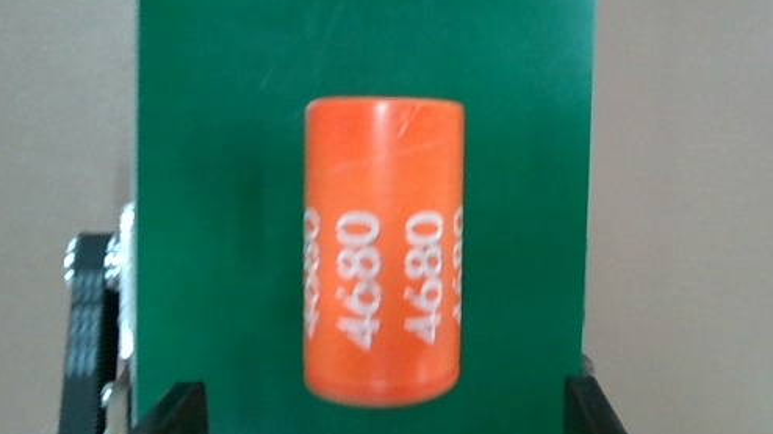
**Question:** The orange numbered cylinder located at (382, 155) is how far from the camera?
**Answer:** 15.2 cm

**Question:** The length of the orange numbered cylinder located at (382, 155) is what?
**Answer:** 7.8 cm

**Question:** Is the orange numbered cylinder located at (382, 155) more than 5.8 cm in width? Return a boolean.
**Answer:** False

